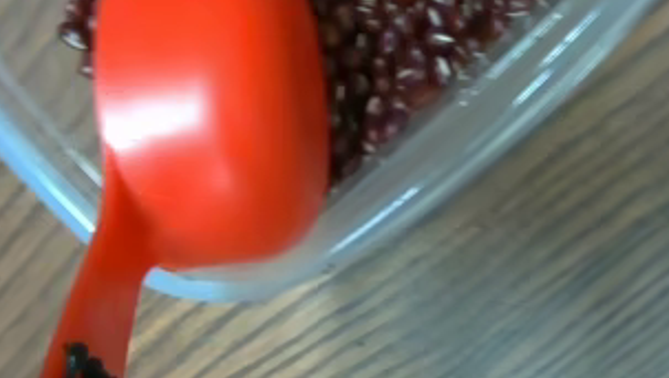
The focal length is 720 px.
> what is distance of the spot at (621, 56) to the camera
(A) 1.1 inches (B) 4.0 inches (C) 7.8 inches (D) 2.1 inches
(C) 7.8 inches
> How far off is the spot at (621, 56) from the spot at (232, 197)?
(A) 2.6 inches (B) 4.9 inches (C) 0.7 inches (D) 1.3 inches
(B) 4.9 inches
> Camera-to-spot at (232, 197) range?
(A) 5.2 inches (B) 10.2 inches (C) 2.6 inches
(A) 5.2 inches
> Calculate the distance from the spot at (497, 124) to the spot at (526, 270).
(A) 3.4 inches (B) 1.0 inches (C) 1.9 inches (D) 6.2 inches
(A) 3.4 inches
> What's the distance to the spot at (526, 270) from the camera position?
(A) 13.3 inches (B) 5.3 inches (C) 8.4 inches (D) 21.0 inches
(C) 8.4 inches
